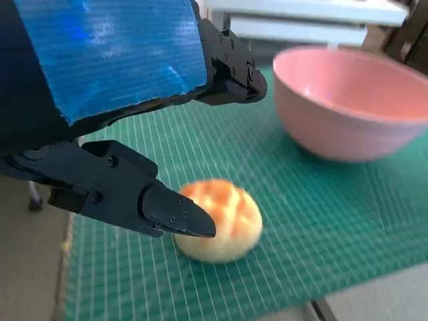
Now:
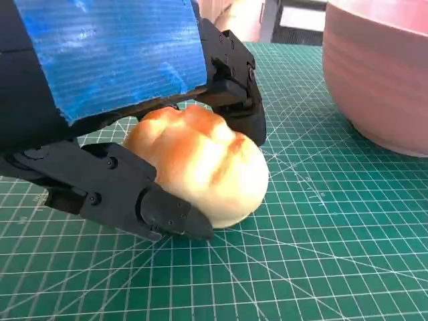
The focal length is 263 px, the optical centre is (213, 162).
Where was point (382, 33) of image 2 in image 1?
[307, 99]
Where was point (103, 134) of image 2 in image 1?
hidden
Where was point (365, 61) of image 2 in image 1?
[300, 111]
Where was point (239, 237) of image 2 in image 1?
hidden
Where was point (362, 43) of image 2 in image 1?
[297, 101]
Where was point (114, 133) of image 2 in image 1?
hidden
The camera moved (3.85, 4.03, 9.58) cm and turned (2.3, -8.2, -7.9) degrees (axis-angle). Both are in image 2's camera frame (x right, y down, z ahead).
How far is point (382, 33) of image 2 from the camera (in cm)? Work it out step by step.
Match in image 1: (307, 99)
Lens distortion: small
Corrected for the turn = (307, 99) rotated by (-2.3, 8.2, 7.9) degrees = (359, 123)
Shift in y = 123 - 33 = 90 px
Pixels from centre = 123 - 162 = -39 px
Depth = (focal length · move down - pixels from centre · move ahead) / shift = (263 · 4.03 - (-39) · 9.58) / 90 = (1059.89 - (-373.62)) / 90 = 1433.51 / 90 = 15.9 cm
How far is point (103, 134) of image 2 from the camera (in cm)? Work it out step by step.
Match in image 1: hidden, so can't triangulate
Estimated depth ≈ 20.5 cm
